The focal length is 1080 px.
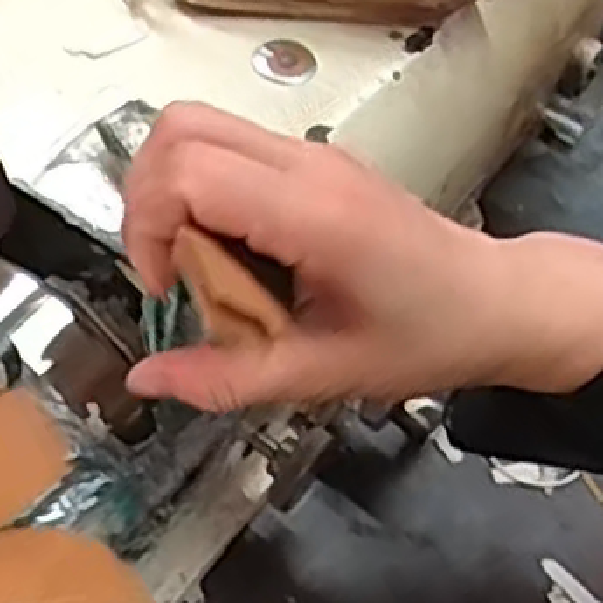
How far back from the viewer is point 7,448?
30.6 cm

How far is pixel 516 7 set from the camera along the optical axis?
463 millimetres

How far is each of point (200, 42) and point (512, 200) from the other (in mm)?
219

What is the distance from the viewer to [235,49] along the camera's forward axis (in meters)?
0.415

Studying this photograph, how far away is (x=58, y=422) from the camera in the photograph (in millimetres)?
316

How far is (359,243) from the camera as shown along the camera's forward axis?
29.3cm

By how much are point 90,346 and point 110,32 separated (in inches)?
5.51

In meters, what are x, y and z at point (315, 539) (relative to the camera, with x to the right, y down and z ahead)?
(0.005, 0.099, 0.455)

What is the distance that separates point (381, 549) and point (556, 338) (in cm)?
17.3

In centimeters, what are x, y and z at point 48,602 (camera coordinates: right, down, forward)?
(-6.3, 7.5, 26.2)

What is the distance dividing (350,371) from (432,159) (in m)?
0.162

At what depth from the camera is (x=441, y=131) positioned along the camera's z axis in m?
0.445

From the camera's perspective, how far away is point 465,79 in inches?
17.70

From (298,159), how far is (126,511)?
12.0 centimetres

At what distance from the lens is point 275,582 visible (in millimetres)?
441

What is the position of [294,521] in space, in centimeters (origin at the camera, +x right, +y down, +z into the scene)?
(-0.3, 9.3, 45.8)

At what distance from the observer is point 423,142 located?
0.437 m

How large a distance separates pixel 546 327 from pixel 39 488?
15.1 centimetres
